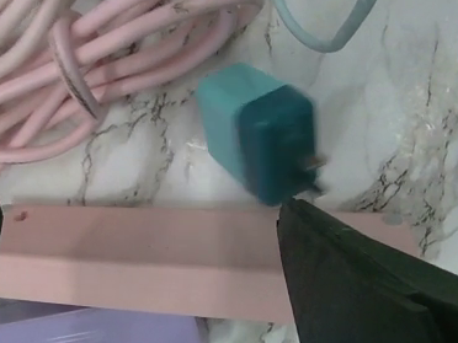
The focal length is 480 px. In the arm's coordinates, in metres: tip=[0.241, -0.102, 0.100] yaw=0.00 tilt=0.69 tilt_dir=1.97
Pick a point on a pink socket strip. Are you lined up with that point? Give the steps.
Pink socket strip: at (209, 263)
Spot straight below the gripper: (203, 149)
Error right in the picture: about 0.012 m
Error up in the picture: about -0.036 m
Picture right, in the arm's axes = (cos(yaw), sin(yaw)) = (cos(0.00), sin(0.00)) = (1.000, 0.000)
Picture up, in the arm's axes = (-sin(yaw), cos(yaw)) = (0.000, 1.000)
Move = error right * picture right + error up * picture up = 0.012 * (1.000, 0.000) + (-0.036) * (0.000, 1.000) = (0.012, -0.036) m
Target = tip + move = (0.241, -0.102) + (0.012, -0.036) = (0.253, -0.138) m
Length of the move = sqrt(0.012^2 + (-0.036)^2) = 0.038 m
Lined up (within 0.02 m)? 0.038 >= 0.02, so no
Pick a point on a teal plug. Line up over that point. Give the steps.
Teal plug: at (259, 121)
Spot straight below the gripper: (203, 149)
Error right in the picture: about 0.031 m
Error up in the picture: about 0.026 m
Picture right, in the arm's axes = (cos(yaw), sin(yaw)) = (cos(0.00), sin(0.00)) = (1.000, 0.000)
Picture up, in the arm's axes = (-sin(yaw), cos(yaw)) = (0.000, 1.000)
Move = error right * picture right + error up * picture up = 0.031 * (1.000, 0.000) + 0.026 * (0.000, 1.000) = (0.031, 0.026) m
Target = tip + move = (0.241, -0.102) + (0.031, 0.026) = (0.272, -0.076) m
Length of the move = sqrt(0.031^2 + 0.026^2) = 0.040 m
Lined up already (within 0.02 m)? 0.040 >= 0.02, so no
